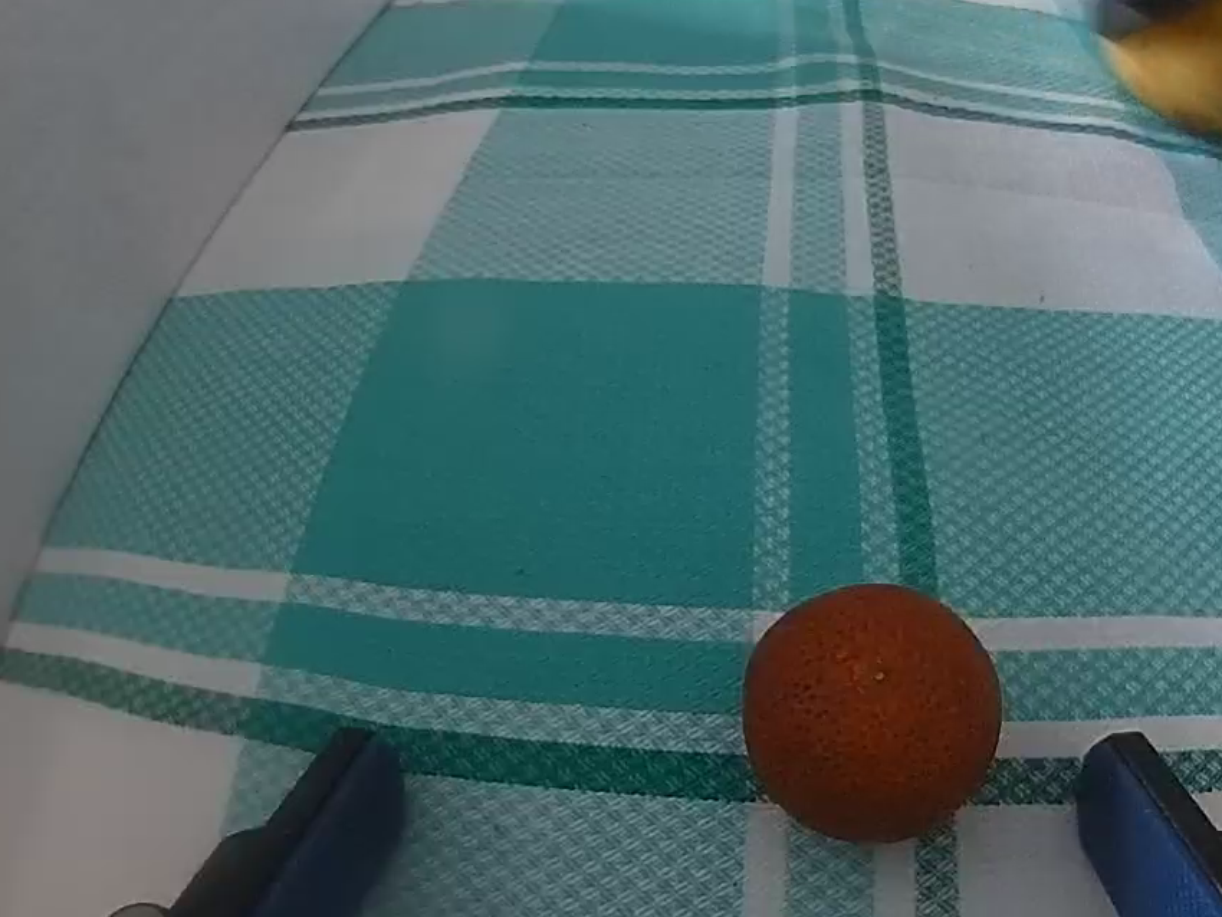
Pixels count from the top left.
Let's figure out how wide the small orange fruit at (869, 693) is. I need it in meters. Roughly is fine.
around 0.03 meters
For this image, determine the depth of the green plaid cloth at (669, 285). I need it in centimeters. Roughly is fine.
around 17 centimeters
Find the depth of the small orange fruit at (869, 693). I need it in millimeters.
around 96 millimeters
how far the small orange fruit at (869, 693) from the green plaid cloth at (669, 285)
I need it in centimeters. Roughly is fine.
around 10 centimeters
